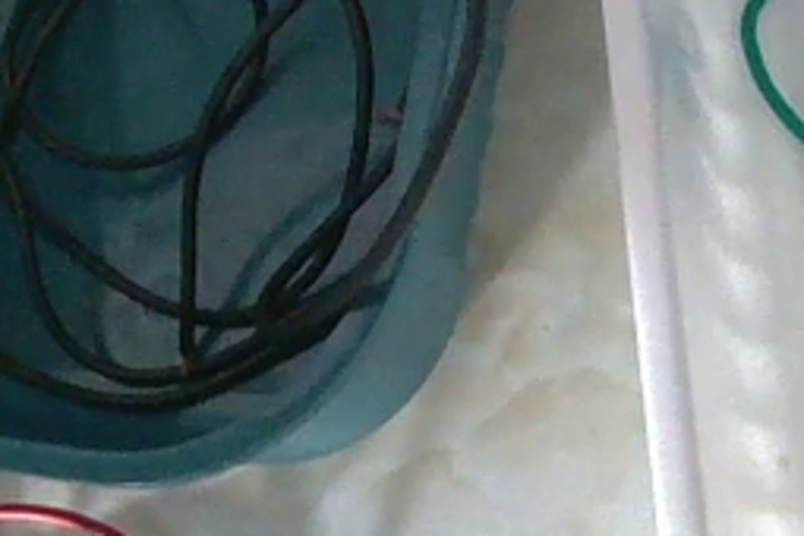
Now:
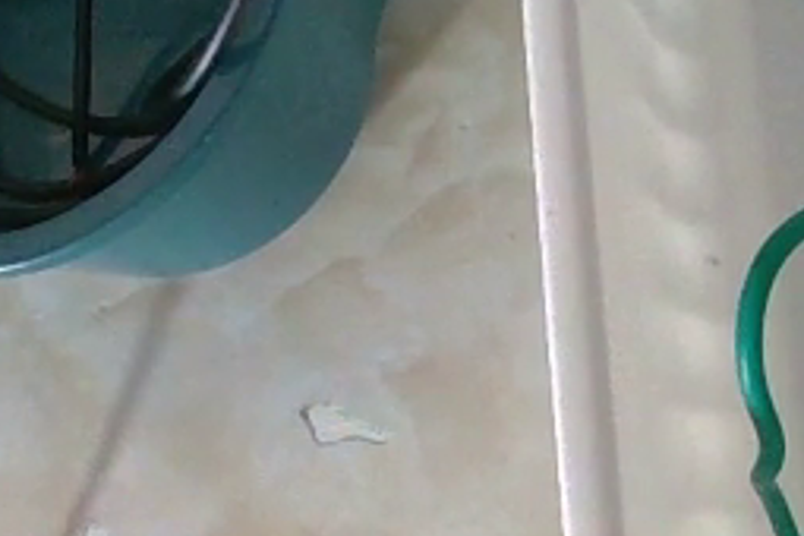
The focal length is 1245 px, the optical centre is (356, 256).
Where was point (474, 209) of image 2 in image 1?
[558, 407]
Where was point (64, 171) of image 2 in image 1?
[171, 359]
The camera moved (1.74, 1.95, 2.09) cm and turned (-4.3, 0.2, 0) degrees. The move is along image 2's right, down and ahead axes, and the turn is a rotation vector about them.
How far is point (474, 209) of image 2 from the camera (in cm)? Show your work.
In image 1: (558, 407)
Lens distortion: small
With the camera's turn undone = (558, 407) rotated by (4.3, -0.2, 0) degrees = (552, 313)
Parallax in y = 313 - 209 = 104 px
Pixels from centre = 313 - 256 = 57 px
Depth = (focal length * move down - pixels from centre * move ahead) / parallax = (1245 * 1.95 - 57 * 2.09) / 104 = (2427.75 - 119.13) / 104 = 2308.62 / 104 = 22.2 cm
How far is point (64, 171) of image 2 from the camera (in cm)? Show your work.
In image 1: (171, 359)
Lens distortion: small
With the camera's turn undone = (171, 359) rotated by (4.3, -0.2, 0) degrees = (167, 265)
Parallax in x = 167 - 64 = 103 px
Pixels from centre = 167 - 356 = -189 px
Depth = (focal length * move right - pixels from centre * move ahead) / parallax = (1245 * 1.74 - (-189) * 2.09) / 103 = (2166.3 - (-395.01)) / 103 = 2561.31 / 103 = 24.9 cm
